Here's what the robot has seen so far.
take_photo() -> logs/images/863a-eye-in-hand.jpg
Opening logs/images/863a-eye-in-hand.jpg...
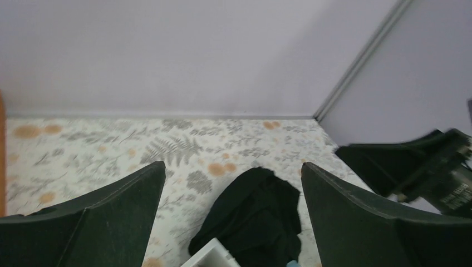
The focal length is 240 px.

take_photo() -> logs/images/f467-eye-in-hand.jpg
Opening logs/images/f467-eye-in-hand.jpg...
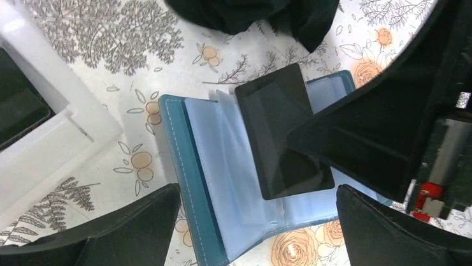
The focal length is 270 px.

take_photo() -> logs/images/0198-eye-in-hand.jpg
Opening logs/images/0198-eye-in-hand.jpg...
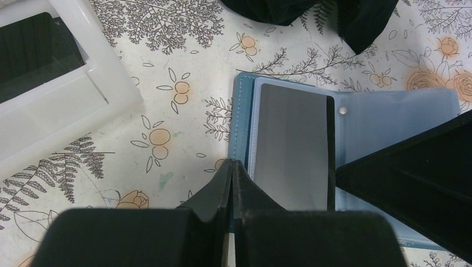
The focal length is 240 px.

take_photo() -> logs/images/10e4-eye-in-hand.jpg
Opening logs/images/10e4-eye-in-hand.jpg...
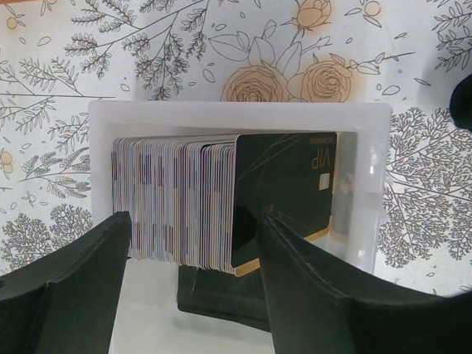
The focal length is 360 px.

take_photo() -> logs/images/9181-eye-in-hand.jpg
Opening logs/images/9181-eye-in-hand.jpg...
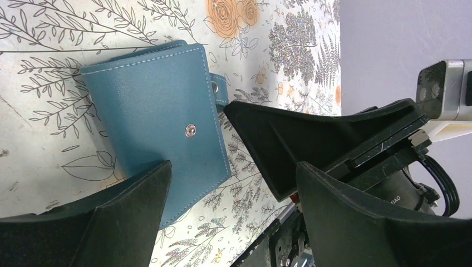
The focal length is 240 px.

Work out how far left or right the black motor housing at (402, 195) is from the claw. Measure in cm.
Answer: 11.1 cm right.
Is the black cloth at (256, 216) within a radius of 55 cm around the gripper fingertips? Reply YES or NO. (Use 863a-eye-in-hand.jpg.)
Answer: YES.
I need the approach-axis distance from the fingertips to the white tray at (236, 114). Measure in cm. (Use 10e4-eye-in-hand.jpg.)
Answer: About 2.5 cm.
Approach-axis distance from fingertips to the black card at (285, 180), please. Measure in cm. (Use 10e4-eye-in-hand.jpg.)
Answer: About 1.5 cm.
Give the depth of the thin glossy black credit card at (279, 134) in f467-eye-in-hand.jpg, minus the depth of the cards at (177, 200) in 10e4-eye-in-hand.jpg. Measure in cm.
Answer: 3.9 cm.
